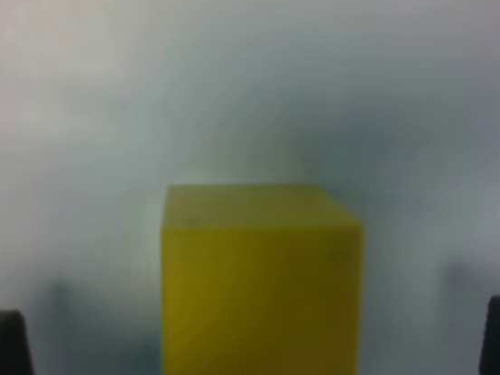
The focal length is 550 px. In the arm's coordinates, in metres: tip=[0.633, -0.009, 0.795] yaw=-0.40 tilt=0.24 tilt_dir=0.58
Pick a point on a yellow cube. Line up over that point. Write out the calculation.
Yellow cube: at (263, 260)
Spot straight below the gripper: (245, 327)
Offset right in the image ≈ 0.002 m
Offset up in the image ≈ 0.017 m
Image right, in the arm's axes = (cos(yaw), sin(yaw)) = (cos(-0.40), sin(-0.40)) = (0.921, -0.389)
Image up, in the arm's axes = (-sin(yaw), cos(yaw)) = (0.389, 0.921)
Move = offset right × image right + offset up × image up = 0.002 × (0.921, -0.389) + 0.017 × (0.389, 0.921) = (0.008, 0.015) m
Goal = tip + move = (0.633, -0.009) + (0.008, 0.015) = (0.641, 0.006) m
Length of the move = √(0.008² + 0.015²) = 0.017 m
Lined up before the move (within 0.02 m)? 0.017 < 0.02, so yes
